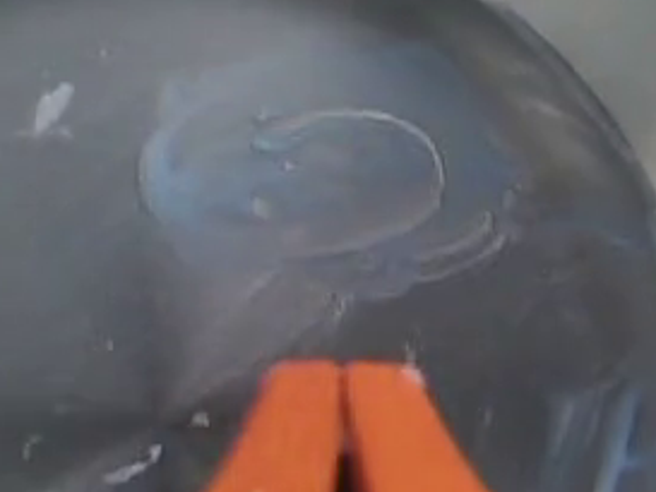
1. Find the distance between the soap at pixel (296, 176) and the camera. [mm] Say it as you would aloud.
Two hundred ninety-three millimetres
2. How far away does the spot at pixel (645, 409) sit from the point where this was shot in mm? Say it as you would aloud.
Two hundred ninety-three millimetres
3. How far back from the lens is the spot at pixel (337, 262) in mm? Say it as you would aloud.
Two hundred ninety-one millimetres
